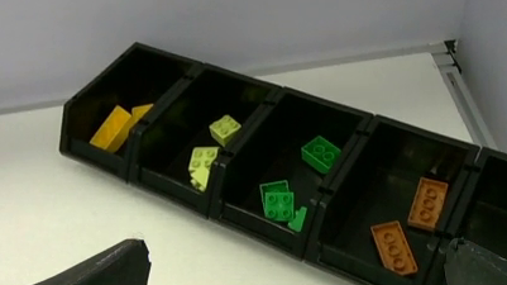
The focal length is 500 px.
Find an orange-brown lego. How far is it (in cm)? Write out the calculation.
Pixel: (390, 238)
Edge pixels: (379, 254), (408, 244)
Size in the image = √((408 - 379)² + (254 - 244)²) = 31 px
Actual size ≈ 3.2 cm
Distance from the camera = focal length · actual size / size in the image = 500 · 3.2 / 31 = 51.6 cm
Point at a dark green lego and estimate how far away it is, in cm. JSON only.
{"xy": [319, 151], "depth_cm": 60.5}
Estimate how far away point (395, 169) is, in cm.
58.6
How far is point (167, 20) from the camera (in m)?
0.698
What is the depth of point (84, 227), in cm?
59.4
